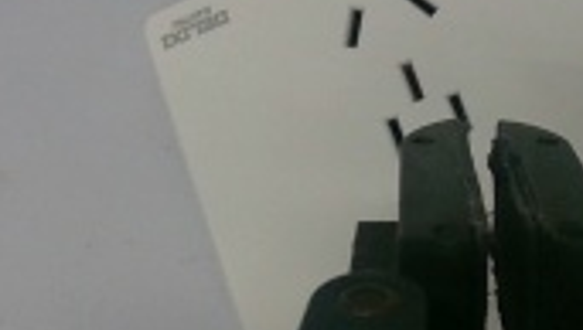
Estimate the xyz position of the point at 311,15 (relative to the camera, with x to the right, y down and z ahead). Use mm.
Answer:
(4, -30, 147)

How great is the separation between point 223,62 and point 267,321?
52 millimetres

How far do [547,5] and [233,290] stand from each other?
3.22 inches

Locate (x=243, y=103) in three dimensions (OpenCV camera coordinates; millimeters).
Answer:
(-9, -12, 150)

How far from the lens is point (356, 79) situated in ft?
0.470

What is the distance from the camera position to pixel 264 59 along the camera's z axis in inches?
5.88

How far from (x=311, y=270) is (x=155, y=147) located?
0.058 meters

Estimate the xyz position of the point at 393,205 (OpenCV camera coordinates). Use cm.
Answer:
(2.0, 0.8, 14.0)

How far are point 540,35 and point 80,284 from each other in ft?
0.401

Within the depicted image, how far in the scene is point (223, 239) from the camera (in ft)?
0.494

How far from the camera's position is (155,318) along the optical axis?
18.2cm

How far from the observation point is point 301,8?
14.7cm

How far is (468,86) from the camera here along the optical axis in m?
0.136

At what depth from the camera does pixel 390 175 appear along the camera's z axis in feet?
0.462

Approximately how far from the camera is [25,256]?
7.58 inches

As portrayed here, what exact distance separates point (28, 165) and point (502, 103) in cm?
11.9

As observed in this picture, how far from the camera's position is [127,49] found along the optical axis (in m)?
0.187

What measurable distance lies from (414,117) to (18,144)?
0.105 metres
